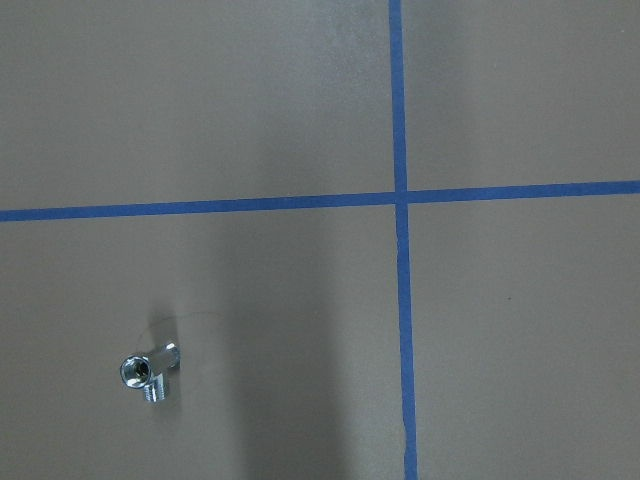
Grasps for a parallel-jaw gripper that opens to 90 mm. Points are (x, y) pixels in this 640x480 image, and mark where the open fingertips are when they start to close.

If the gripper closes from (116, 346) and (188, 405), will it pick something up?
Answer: Yes

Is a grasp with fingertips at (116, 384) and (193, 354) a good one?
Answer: Yes

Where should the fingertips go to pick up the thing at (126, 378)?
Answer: [[115, 347], [189, 396]]

